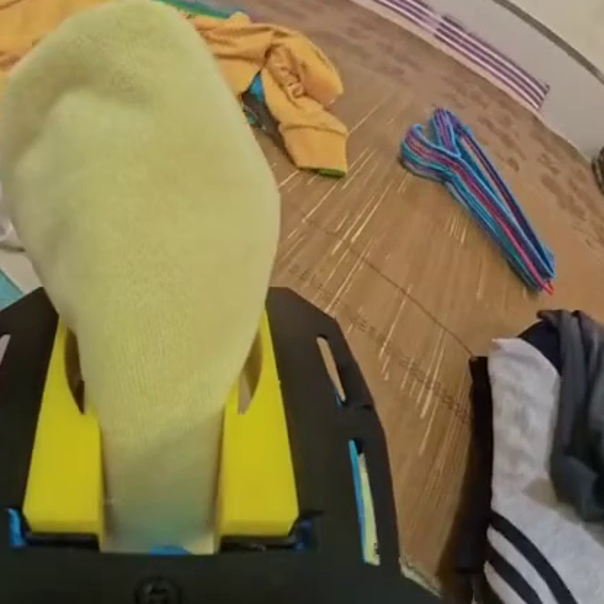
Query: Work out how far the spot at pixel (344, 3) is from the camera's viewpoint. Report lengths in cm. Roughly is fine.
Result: 152 cm
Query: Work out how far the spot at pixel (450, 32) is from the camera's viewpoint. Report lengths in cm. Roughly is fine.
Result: 158 cm
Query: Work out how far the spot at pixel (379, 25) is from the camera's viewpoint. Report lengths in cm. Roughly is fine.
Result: 147 cm
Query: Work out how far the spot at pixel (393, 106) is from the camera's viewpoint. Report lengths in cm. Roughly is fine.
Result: 90 cm
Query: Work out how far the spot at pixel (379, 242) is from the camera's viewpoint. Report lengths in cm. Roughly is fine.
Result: 54 cm
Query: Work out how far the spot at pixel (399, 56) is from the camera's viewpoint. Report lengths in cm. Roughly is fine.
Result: 126 cm
